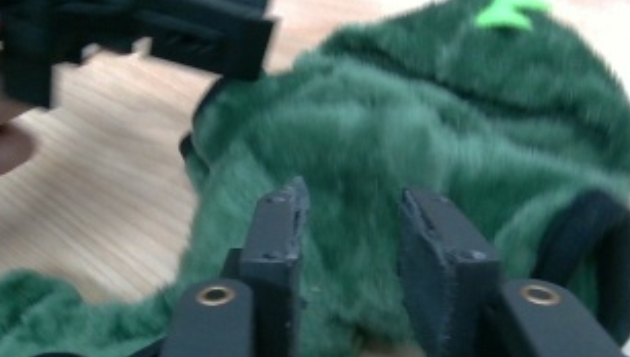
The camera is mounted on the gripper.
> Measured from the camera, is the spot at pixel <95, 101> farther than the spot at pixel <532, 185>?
Yep
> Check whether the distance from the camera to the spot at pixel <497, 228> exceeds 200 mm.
Nope
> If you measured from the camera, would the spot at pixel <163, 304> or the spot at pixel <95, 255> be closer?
The spot at pixel <163, 304>
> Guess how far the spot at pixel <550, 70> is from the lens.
Roughly 159 mm
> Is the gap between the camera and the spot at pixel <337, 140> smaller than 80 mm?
Nope
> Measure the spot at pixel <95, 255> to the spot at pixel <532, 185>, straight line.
Roughly 176 mm
